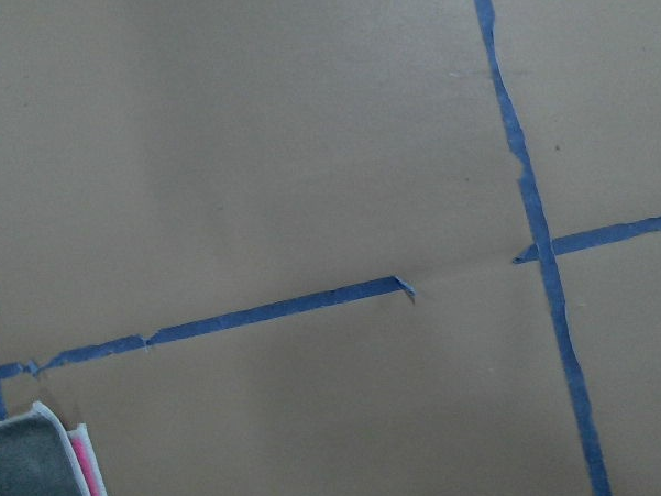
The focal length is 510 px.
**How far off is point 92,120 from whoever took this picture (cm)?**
About 36.7 cm.

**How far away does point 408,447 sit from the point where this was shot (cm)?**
About 32.2 cm.

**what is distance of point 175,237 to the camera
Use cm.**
About 35.4 cm.

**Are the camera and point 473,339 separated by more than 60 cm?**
No.

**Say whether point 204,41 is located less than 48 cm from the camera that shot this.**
Yes.

